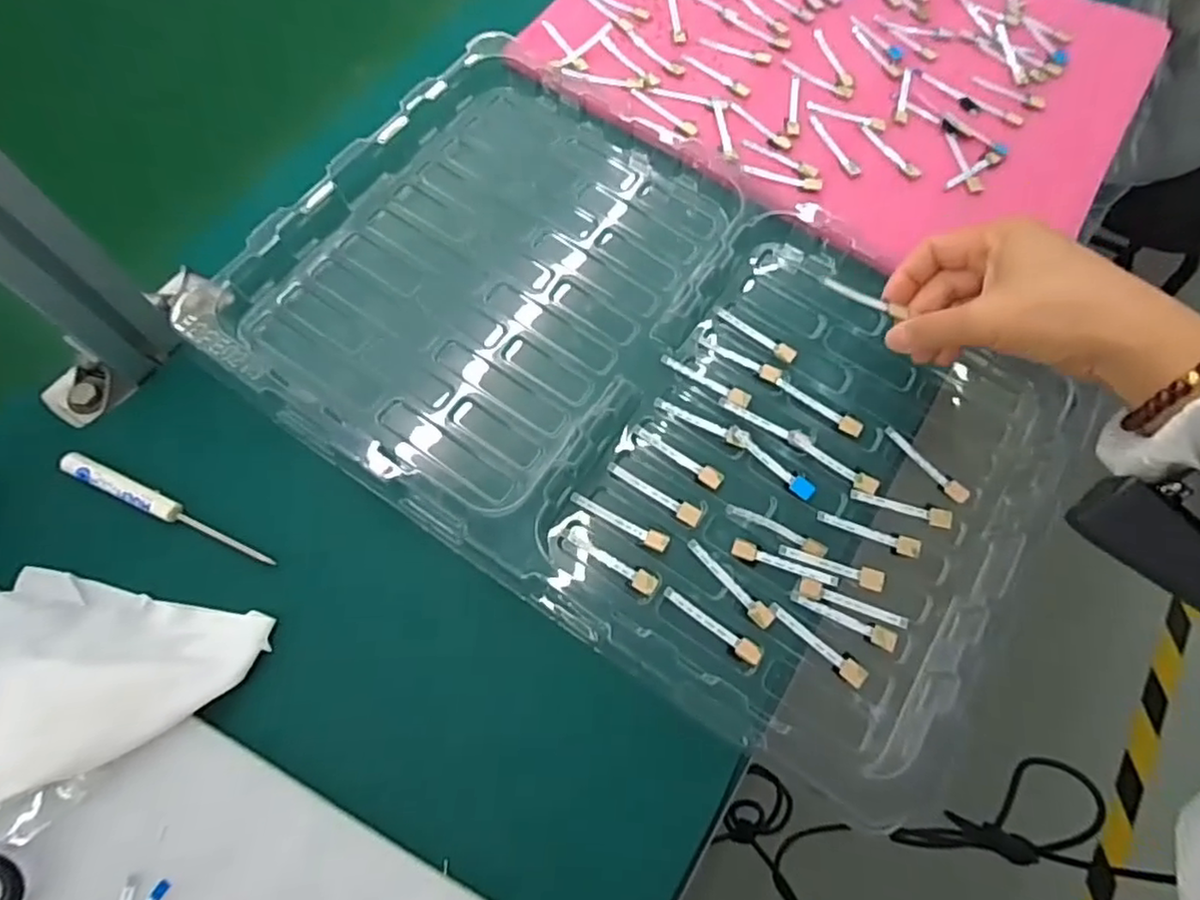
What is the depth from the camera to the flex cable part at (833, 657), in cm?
35.4
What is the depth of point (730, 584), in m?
0.360
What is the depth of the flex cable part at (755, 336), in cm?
42.0
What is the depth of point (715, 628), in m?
0.351
